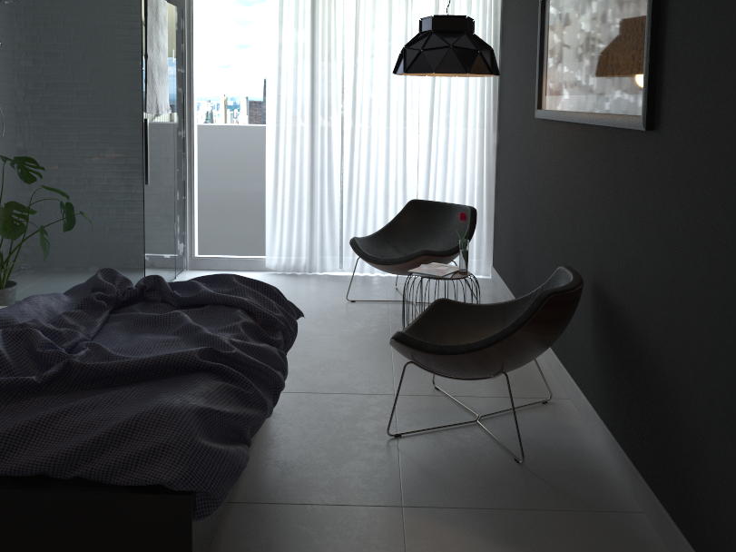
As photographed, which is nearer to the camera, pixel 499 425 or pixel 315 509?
pixel 315 509

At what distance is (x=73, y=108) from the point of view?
5.18m

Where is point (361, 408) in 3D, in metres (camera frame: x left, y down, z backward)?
(0.03, 0.61, -3.81)

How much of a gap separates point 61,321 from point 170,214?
2965 millimetres

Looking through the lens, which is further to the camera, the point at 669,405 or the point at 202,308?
the point at 202,308

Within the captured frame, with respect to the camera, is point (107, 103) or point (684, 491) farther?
point (107, 103)

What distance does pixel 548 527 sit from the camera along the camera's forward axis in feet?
9.24

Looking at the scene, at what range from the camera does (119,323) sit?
126 inches

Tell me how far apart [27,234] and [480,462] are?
141 inches

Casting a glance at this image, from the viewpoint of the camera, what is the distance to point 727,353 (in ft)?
7.39

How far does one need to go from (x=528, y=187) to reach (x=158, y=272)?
2675mm

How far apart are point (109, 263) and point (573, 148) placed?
10.4 feet

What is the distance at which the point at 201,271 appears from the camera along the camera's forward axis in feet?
21.7

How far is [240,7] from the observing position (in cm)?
623

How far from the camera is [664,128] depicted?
269 centimetres

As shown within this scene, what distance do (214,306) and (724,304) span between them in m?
1.90

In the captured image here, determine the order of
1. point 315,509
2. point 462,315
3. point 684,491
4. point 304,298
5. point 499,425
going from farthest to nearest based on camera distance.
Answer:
point 304,298 → point 462,315 → point 499,425 → point 315,509 → point 684,491

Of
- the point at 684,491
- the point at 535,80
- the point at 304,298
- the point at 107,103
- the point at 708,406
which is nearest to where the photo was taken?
the point at 708,406

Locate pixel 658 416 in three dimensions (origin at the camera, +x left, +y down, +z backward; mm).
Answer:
(-989, 473, -2797)

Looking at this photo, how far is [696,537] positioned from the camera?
2492mm

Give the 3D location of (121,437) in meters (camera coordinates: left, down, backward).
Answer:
(0.70, 0.46, -2.33)

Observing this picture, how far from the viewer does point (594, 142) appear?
140 inches

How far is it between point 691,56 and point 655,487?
4.76 ft
